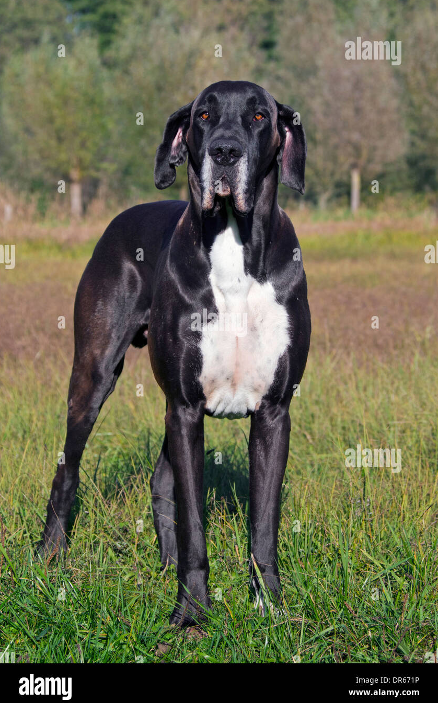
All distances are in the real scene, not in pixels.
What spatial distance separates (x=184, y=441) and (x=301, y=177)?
1144mm

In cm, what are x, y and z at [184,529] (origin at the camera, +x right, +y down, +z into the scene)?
(-13, 65, 291)

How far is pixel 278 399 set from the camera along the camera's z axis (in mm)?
2980

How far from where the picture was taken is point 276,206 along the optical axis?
3042 mm

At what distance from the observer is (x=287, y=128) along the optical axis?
3.13 m

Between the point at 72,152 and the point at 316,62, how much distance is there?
12.3 m

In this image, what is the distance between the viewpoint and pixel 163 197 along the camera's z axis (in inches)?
1073

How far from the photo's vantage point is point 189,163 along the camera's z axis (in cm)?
309

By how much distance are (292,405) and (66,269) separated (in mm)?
8837

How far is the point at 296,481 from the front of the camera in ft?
13.2

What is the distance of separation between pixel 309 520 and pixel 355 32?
34.5 meters

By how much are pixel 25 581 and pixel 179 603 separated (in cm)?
59

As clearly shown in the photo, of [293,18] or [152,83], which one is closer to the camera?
[152,83]

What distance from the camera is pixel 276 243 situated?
298 centimetres

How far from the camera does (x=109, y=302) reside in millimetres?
3653

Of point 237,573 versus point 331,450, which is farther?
point 331,450

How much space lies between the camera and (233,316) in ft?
9.45

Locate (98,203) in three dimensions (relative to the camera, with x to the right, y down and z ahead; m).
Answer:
(-3.35, -4.12, 21.99)

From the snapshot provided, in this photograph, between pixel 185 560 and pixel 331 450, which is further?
pixel 331 450

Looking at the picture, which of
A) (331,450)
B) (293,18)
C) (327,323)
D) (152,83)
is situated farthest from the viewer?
(293,18)

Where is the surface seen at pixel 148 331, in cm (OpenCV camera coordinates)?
(-29, -8, 323)

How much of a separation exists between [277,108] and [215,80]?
83.9 feet

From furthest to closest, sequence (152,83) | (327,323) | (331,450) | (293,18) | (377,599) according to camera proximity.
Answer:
(293,18) → (152,83) → (327,323) → (331,450) → (377,599)
